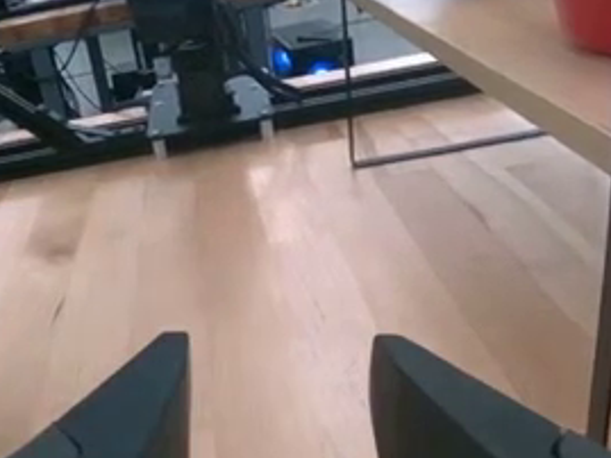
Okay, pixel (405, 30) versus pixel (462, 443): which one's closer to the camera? pixel (462, 443)
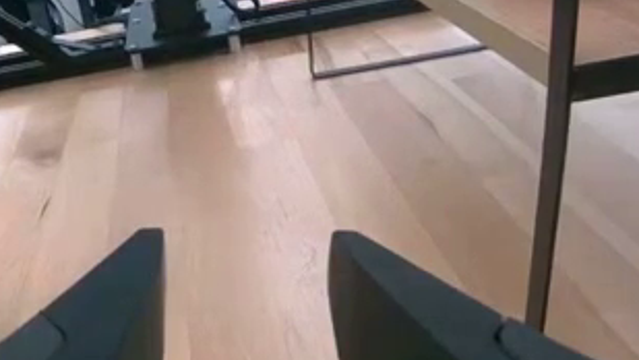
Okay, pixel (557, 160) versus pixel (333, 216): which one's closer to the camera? pixel (557, 160)
